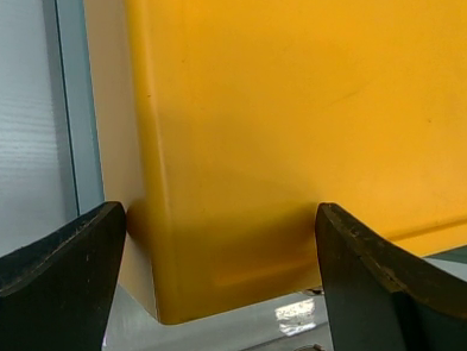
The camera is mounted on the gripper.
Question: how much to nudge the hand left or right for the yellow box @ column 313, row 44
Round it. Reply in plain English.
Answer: Seen from the wrist camera, the yellow box @ column 313, row 44 is offset from the fingertips by 3 cm to the right.

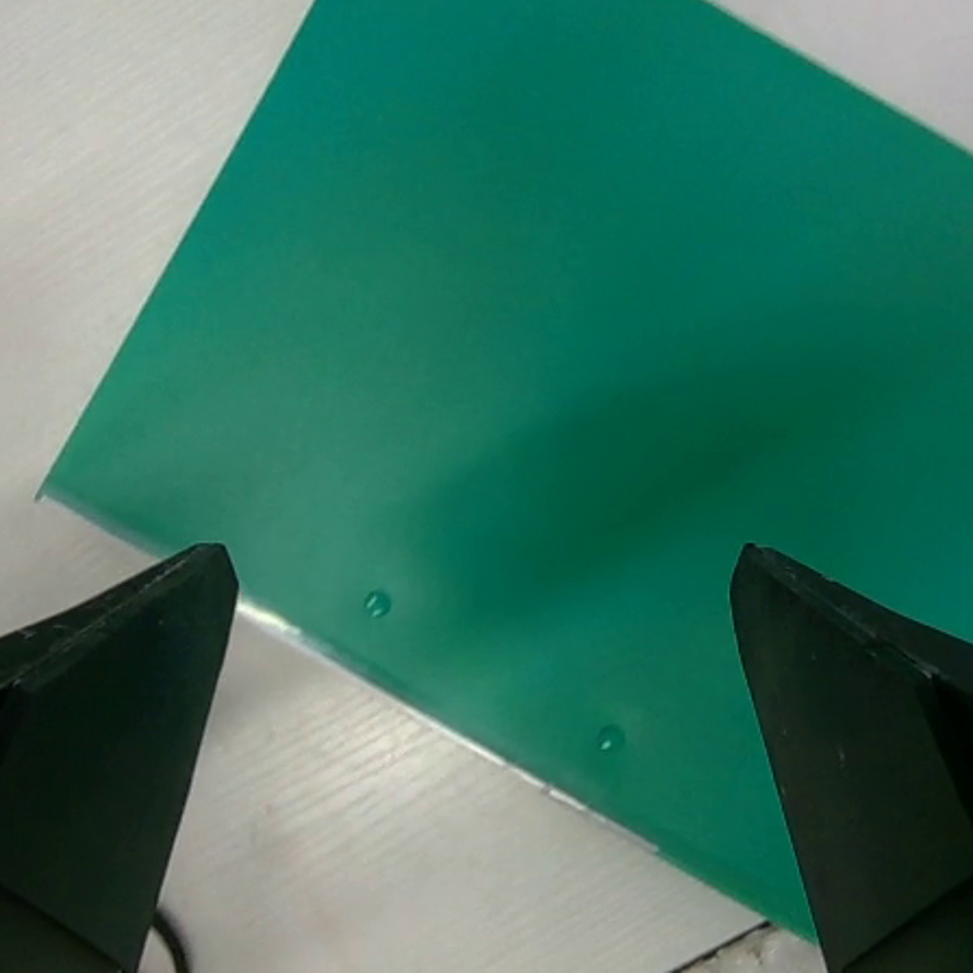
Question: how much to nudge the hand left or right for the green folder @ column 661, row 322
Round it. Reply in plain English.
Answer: Seen from the wrist camera, the green folder @ column 661, row 322 is offset from the fingertips by 6 cm to the right.

